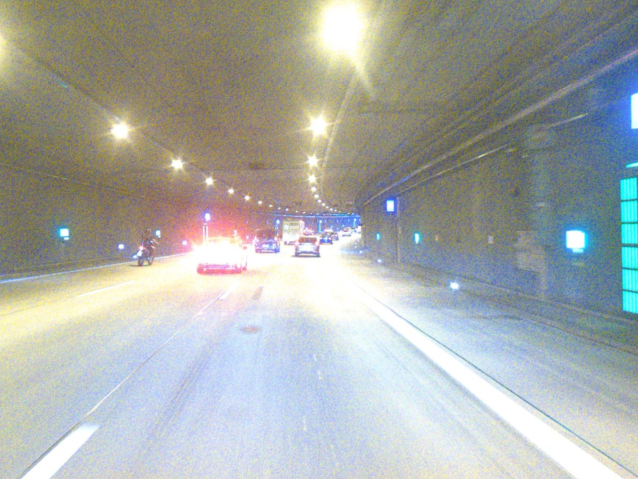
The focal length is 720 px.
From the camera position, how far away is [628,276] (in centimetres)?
1242

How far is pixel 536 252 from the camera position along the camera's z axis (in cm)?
1690

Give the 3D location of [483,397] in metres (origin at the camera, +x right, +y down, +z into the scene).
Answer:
(1.59, 1.45, 7.05)

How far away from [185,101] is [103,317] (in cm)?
840

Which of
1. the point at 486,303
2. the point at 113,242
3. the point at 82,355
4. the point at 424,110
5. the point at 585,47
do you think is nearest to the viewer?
the point at 82,355

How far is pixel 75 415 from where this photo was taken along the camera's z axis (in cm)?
601

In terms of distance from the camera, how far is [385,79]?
16680mm

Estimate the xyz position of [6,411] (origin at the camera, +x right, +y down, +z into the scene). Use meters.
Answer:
(-2.66, 1.40, 6.08)

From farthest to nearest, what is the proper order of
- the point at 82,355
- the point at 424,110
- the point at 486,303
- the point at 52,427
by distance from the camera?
the point at 424,110
the point at 486,303
the point at 82,355
the point at 52,427

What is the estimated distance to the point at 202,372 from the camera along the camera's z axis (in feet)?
26.5

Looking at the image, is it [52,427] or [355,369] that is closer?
[52,427]

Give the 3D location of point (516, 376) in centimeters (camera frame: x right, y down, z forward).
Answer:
(220, 145, 815)

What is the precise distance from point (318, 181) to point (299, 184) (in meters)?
2.72

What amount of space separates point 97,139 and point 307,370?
21.0 metres

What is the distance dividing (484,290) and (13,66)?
12.7 metres

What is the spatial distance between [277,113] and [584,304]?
37.4 feet

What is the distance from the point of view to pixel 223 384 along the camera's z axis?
740 cm

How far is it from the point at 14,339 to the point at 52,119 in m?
13.4

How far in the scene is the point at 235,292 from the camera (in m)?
19.0

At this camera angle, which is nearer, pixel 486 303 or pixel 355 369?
pixel 355 369

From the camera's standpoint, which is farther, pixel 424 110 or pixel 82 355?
pixel 424 110

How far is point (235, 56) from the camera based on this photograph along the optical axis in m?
15.0

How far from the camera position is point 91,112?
69.0 ft
